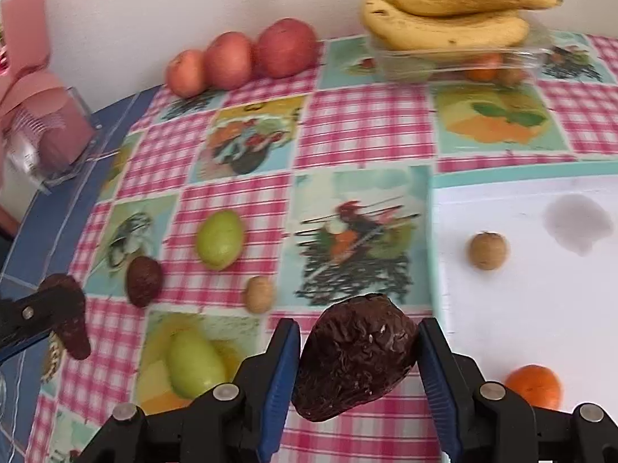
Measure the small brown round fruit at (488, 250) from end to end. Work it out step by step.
Actual size: about 2.4 cm
Opposite edges: (488, 232), (488, 270)
Apparent size = 270 - 232 = 38 px
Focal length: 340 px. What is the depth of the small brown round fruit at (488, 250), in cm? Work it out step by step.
Distance = focal length * actual size / apparent size = 340 * 2.4 / 38 = 21.5 cm
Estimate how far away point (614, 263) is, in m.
0.193
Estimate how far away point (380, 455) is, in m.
0.174
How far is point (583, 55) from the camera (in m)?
0.316
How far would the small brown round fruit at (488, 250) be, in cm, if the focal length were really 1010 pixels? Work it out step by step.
Distance = focal length * actual size / apparent size = 1010 * 2.4 / 38 = 63.8 cm
